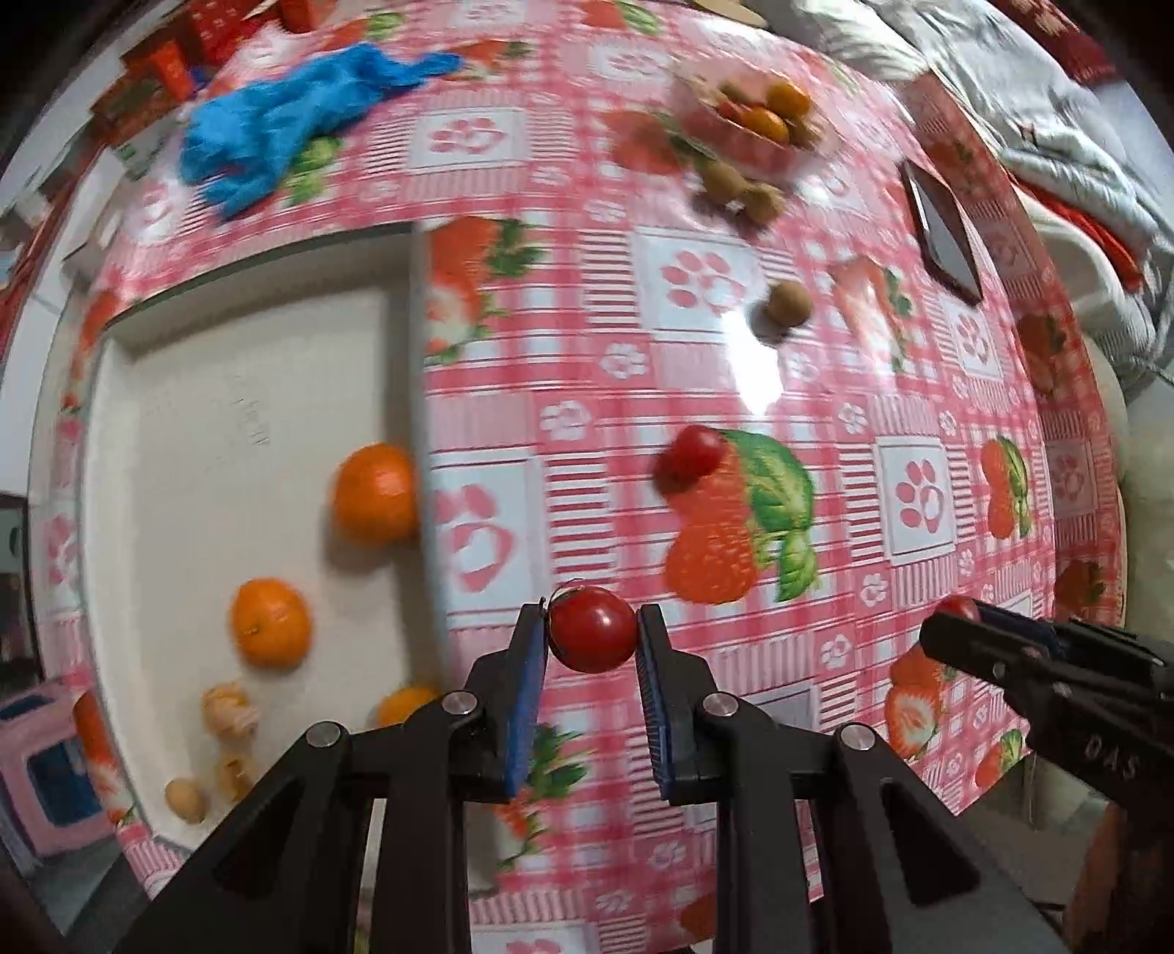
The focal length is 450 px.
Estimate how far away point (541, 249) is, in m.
0.202
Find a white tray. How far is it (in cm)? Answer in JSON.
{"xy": [219, 410], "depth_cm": 16.3}
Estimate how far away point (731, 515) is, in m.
0.200
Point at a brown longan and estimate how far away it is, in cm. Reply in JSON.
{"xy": [789, 303], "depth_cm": 19.8}
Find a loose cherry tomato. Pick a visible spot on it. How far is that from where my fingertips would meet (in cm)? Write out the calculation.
Where the fingertips would meet: at (591, 619), depth ≈ 13.1 cm
Loose cherry tomato: at (690, 456), depth ≈ 18.3 cm
Forward = object depth - fingertip depth = 18.3 - 13.1 = 5.2 cm
Right of the fingertips ≈ 4.1 cm
Down from the fingertips ≈ -5.3 cm
Total distance = sqrt(forward^2 + right^2 + down^2) = sqrt(5.2^2 + 4.1^2 + (-5.3)^2) = 8.5 cm
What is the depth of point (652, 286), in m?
0.208
